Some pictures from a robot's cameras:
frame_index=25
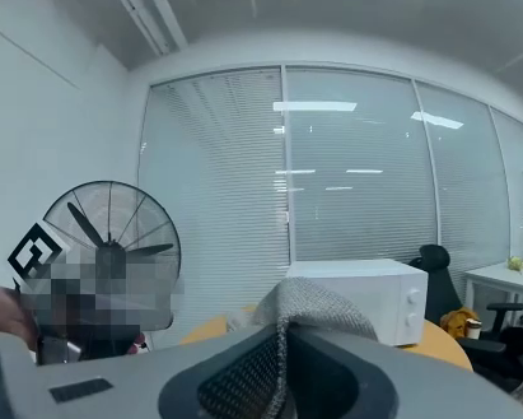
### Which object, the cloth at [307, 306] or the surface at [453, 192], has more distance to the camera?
It would be the surface at [453, 192].

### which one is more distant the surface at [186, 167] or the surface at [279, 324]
The surface at [186, 167], by depth.

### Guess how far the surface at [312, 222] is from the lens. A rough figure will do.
Its depth is about 116 cm.

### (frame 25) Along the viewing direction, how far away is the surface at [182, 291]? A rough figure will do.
It's roughly 120 cm from the lens.

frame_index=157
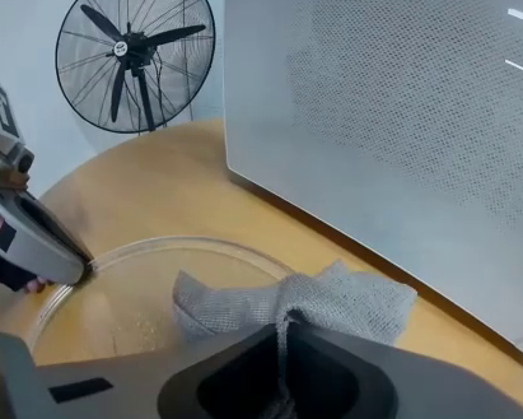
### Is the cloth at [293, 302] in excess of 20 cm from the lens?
no

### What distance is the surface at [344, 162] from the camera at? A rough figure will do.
It's roughly 13 cm from the lens.

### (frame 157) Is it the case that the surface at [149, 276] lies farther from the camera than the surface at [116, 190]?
no

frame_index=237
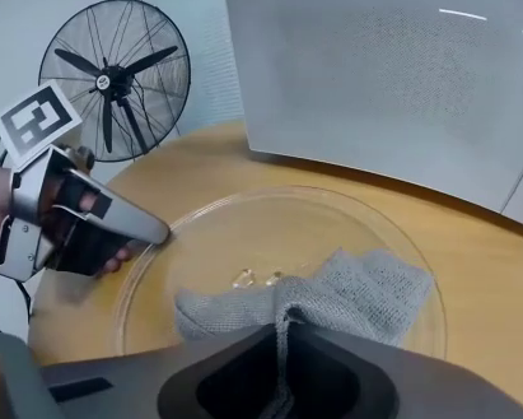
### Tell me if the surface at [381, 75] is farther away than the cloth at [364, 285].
yes

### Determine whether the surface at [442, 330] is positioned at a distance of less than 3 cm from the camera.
no

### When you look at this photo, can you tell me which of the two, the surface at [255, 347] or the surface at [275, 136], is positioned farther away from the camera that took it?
The surface at [275, 136], it's more distant.

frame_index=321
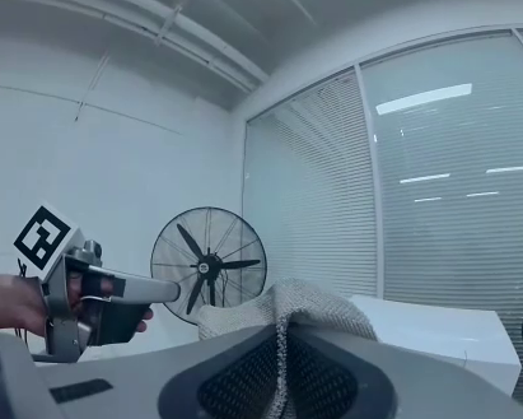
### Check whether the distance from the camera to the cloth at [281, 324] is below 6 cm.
no

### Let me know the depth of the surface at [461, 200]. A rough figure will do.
It's about 59 cm away.

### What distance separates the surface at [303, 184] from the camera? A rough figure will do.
Looks like 125 cm.

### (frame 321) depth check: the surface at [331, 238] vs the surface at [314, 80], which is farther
That would be the surface at [314, 80].

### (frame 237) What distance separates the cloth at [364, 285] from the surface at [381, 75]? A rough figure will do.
Around 19 cm.

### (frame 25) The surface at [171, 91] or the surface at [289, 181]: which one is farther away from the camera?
I think the surface at [171, 91].

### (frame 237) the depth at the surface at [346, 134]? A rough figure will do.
Close to 21 cm.

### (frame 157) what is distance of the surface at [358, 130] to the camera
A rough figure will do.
It's 11 cm away.

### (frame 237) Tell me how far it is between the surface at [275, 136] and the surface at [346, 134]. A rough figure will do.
10 cm or so.

